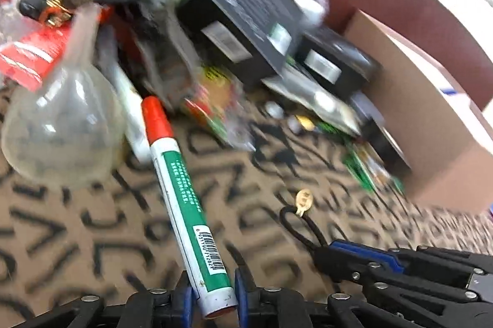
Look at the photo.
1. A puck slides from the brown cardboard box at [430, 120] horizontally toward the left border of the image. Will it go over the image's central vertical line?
yes
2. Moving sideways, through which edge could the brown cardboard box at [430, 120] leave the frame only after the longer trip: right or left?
left
